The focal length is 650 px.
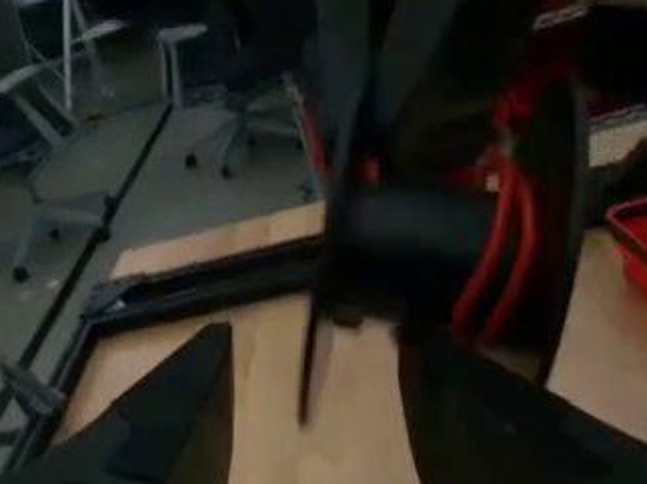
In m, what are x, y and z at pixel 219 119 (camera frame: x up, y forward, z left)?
(0.750, 3.917, 0.641)

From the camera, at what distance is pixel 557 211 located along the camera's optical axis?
0.11 m

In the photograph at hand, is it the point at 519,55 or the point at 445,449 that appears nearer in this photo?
the point at 445,449

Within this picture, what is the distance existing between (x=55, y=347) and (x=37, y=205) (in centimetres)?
115.4

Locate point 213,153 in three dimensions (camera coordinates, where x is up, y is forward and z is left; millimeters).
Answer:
(475, 3430, 594)

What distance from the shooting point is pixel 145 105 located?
4609 mm

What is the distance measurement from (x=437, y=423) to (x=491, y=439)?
0.02 meters

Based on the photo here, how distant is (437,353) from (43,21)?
204.76 inches

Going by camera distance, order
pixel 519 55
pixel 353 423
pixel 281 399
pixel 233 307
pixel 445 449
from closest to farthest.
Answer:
pixel 445 449
pixel 519 55
pixel 353 423
pixel 281 399
pixel 233 307

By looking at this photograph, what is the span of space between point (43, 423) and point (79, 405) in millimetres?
40

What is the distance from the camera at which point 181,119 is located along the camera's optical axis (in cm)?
413.7

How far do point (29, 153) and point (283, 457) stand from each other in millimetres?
2665

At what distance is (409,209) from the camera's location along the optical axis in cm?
10.8

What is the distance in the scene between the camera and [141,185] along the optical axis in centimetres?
335.9

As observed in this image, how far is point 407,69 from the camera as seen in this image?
0.12 meters

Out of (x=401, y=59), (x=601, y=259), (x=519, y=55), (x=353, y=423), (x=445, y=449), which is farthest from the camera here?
(x=601, y=259)

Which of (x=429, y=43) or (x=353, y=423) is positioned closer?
(x=429, y=43)

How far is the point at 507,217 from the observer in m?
0.11

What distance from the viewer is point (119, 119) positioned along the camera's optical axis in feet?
15.23

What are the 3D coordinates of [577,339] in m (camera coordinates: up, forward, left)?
(-0.069, 0.473, -0.178)

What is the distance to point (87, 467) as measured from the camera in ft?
0.19

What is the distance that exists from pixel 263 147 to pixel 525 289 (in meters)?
3.28
